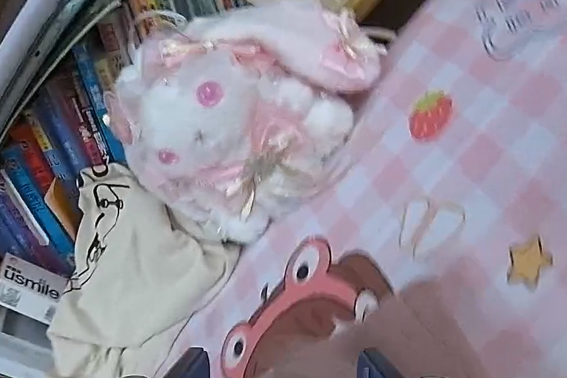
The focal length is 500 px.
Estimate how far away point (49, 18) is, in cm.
34.5
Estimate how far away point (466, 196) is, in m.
0.27
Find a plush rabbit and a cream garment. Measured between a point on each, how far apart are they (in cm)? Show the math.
Plush rabbit: at (226, 118), depth ~ 34.2 cm
Cream garment: at (146, 270), depth ~ 47.5 cm
Difference across the image ~ 14.9 cm
Depth difference = 47.5 - 34.2 = 13.3 cm
Straight-line distance = sqrt(difference across the image**2 + depth difference**2) = sqrt(14.9**2 + 13.3**2) = 20.0 cm
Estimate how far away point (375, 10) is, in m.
0.38
